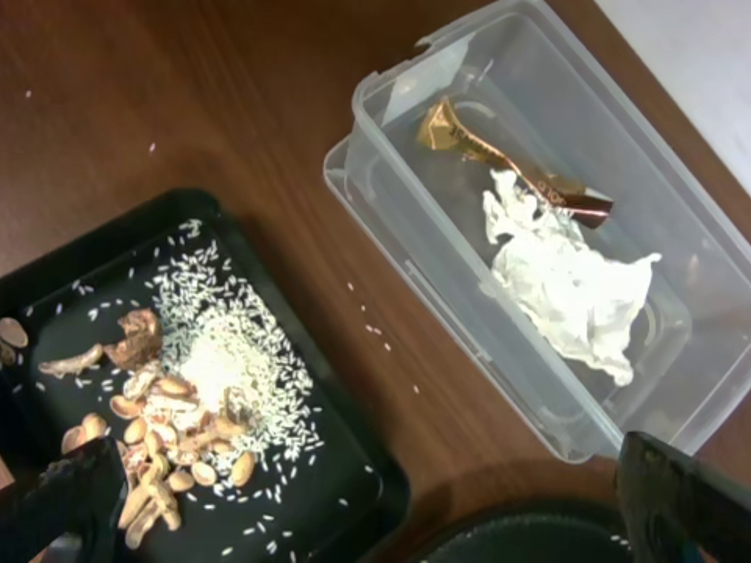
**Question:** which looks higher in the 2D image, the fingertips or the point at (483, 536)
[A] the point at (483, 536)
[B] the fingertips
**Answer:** B

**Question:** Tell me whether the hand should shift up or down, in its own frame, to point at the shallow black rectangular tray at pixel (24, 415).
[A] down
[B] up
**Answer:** A

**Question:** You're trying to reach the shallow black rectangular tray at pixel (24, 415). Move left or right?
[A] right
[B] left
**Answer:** B

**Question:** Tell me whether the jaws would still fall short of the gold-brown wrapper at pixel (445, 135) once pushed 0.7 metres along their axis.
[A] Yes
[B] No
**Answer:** B

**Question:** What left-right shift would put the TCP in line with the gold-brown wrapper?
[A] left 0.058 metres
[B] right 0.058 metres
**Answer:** B

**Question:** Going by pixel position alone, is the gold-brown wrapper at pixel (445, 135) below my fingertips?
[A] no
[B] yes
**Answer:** A

